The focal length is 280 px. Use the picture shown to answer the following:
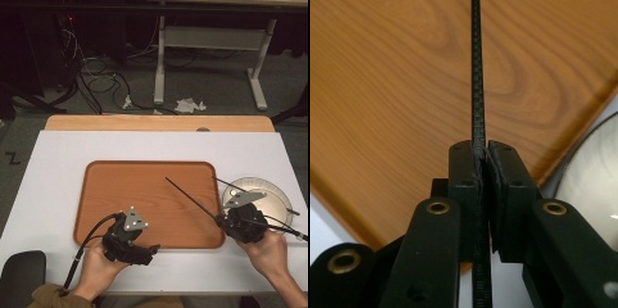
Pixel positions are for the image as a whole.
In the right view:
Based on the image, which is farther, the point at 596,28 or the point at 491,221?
the point at 596,28

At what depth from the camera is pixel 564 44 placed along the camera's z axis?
0.620 ft

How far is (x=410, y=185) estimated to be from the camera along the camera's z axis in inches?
5.98

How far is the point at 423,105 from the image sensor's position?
0.168 meters

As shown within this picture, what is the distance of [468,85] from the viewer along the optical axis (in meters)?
0.174

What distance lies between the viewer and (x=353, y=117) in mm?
163

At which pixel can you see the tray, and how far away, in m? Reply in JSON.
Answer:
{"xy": [377, 97], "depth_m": 0.169}

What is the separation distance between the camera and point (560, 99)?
0.573 ft

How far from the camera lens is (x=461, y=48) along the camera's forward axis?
7.22 inches

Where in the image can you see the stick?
[477,82]

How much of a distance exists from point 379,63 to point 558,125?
11.8cm

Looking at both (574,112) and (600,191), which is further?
(574,112)

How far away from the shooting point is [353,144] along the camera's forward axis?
15.8 cm

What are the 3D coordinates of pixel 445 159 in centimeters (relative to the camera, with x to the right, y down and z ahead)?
(-1.1, 0.3, 15.8)

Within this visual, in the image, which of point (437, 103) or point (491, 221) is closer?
point (491, 221)

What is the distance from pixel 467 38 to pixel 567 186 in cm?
11.7

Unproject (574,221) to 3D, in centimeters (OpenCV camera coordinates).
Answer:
(2.6, 1.6, 6.7)

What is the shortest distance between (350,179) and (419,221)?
99 millimetres

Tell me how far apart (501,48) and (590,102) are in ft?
0.217
